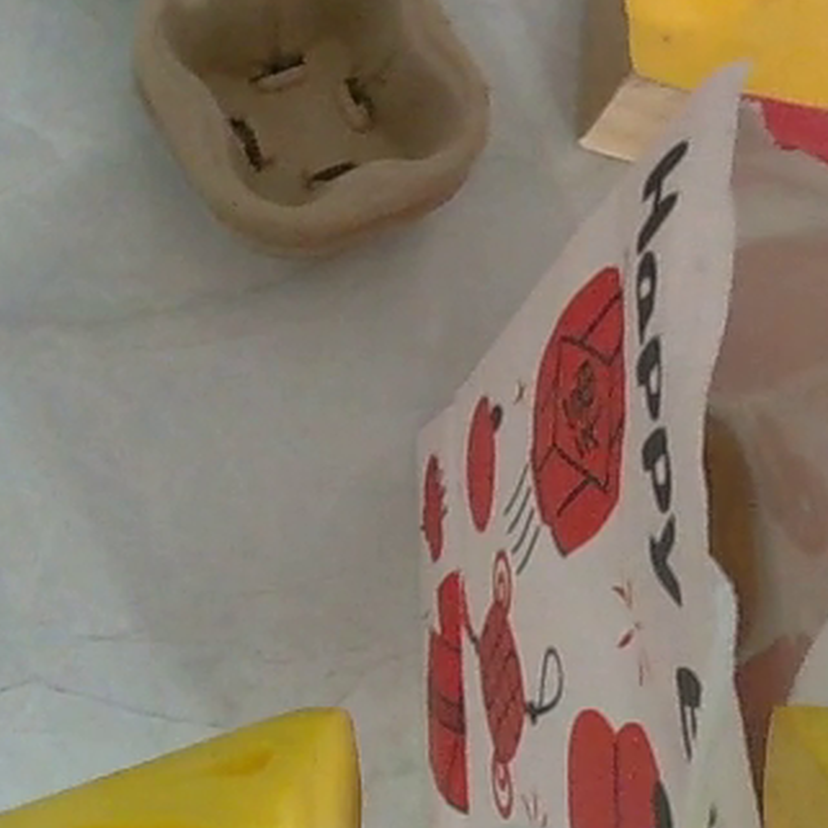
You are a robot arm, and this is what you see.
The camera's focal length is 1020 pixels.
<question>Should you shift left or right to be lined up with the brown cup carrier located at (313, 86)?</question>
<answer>left</answer>
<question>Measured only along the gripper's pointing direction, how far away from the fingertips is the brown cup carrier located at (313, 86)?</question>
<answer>31.7 cm</answer>
